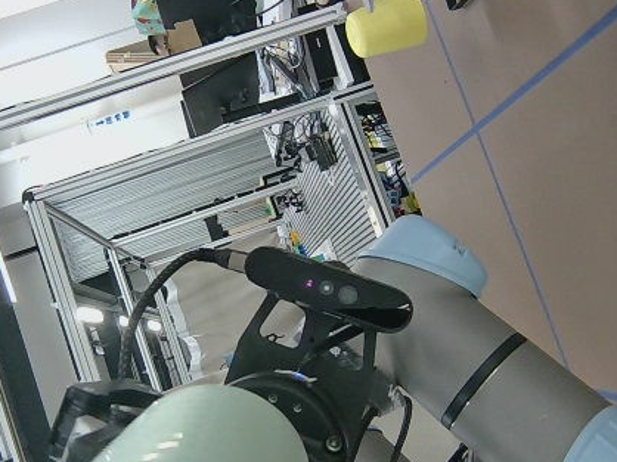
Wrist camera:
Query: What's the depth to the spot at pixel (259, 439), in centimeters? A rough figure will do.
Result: 17 cm, roughly.
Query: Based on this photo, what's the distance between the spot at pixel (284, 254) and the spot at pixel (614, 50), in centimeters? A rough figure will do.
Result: Roughly 47 cm.
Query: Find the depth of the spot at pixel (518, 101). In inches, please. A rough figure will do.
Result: Approximately 34 in.
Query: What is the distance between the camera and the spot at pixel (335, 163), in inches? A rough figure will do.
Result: The spot at pixel (335, 163) sits about 87 in away.
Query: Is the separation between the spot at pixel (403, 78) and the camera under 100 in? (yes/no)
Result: Yes.
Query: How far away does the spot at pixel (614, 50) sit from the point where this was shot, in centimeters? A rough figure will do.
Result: That's 67 cm.
